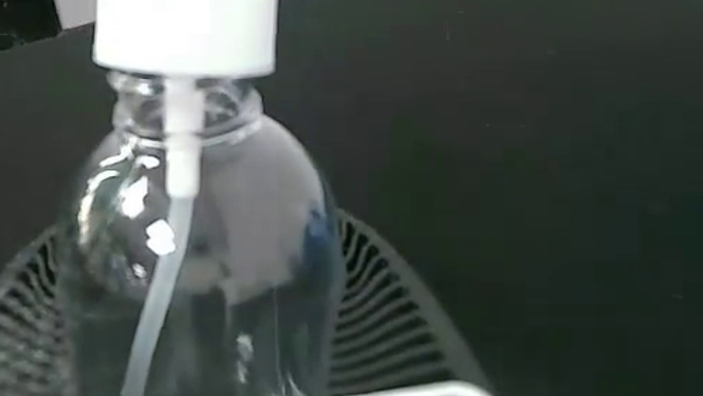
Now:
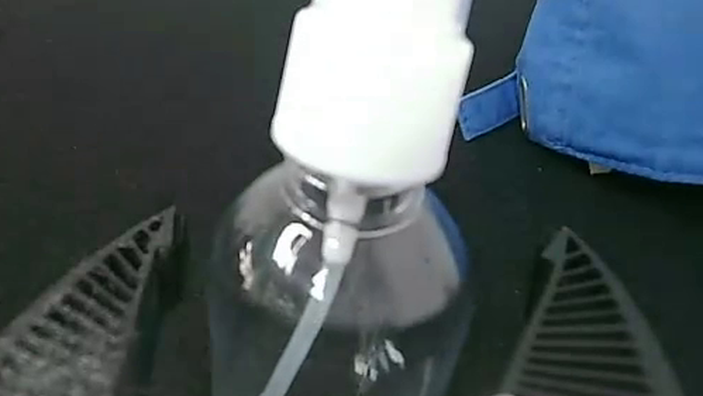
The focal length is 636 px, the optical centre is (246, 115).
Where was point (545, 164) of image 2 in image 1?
out of view
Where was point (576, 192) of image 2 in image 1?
out of view
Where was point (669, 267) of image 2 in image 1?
out of view
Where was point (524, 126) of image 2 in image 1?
out of view
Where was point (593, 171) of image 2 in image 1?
out of view
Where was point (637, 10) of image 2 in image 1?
out of view
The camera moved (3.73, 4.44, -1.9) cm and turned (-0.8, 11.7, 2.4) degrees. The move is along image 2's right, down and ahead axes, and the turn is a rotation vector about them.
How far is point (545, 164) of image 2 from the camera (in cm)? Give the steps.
Match in image 1: out of view, so can't triangulate
Depth ≈ 25.3 cm
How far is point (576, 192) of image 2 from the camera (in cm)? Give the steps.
Match in image 1: out of view, so can't triangulate
Depth ≈ 23.9 cm
